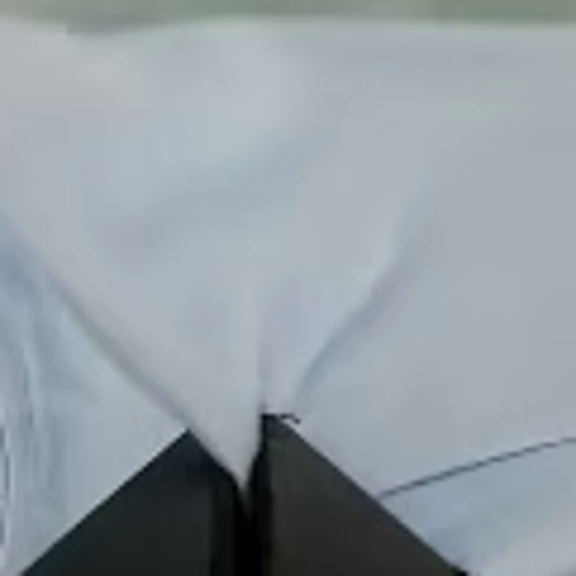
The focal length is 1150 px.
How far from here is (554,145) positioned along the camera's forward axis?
26.8cm

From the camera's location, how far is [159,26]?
25.6 centimetres

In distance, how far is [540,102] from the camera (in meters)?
0.268

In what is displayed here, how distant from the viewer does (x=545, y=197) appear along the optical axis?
26.7 cm

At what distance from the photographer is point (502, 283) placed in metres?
0.265

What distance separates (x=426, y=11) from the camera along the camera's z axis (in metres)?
0.276
